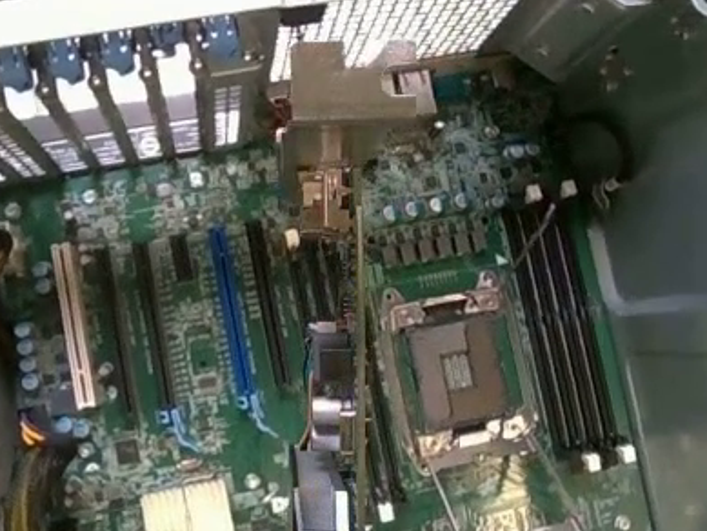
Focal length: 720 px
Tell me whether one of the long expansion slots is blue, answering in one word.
Yes

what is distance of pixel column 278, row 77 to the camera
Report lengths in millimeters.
Approximately 356 millimetres

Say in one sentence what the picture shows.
The picture shows the inside of an open computer case, with a green circuit board, several long slots and an exposed processor socket.

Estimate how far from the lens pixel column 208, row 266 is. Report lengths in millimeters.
Approximately 381 millimetres

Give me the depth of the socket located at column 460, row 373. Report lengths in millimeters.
Approximately 399 millimetres

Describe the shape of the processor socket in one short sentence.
It is roughly square.

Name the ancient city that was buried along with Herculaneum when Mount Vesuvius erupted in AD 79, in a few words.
Pompeii

